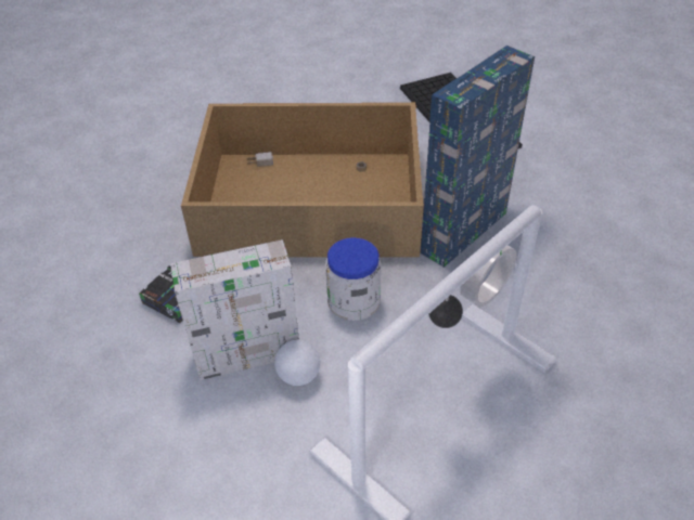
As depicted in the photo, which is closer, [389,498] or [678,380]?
[389,498]

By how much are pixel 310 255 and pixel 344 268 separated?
0.18m

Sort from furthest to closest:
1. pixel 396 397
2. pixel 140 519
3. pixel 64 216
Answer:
pixel 64 216, pixel 396 397, pixel 140 519

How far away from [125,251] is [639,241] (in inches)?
36.06

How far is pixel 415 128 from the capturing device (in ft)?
4.41

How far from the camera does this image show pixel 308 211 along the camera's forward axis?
120.9 cm

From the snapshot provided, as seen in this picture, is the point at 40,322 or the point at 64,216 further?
the point at 64,216

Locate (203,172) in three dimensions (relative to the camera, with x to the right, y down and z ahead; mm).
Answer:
(-261, -159, 1326)

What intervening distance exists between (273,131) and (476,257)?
68.5 centimetres

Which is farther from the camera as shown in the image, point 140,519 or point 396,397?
point 396,397

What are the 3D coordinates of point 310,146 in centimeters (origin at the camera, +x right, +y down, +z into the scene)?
(-7.3, -22.9, 147.2)

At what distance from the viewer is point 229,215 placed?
47.94 inches

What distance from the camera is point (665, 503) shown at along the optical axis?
37.63 inches

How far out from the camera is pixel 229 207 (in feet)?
3.96

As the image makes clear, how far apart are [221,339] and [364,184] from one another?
1.627 feet

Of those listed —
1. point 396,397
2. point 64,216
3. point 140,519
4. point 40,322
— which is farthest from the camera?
point 64,216

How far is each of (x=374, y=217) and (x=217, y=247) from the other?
0.28 m

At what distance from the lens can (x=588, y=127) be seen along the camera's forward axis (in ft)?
5.04

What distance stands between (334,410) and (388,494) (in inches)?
6.17

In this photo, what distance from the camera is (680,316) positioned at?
1.17 metres

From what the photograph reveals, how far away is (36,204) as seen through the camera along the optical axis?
1400mm

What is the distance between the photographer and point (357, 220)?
1.22 metres

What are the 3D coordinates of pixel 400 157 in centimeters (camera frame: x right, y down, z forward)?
(10.8, -20.7, 147.3)
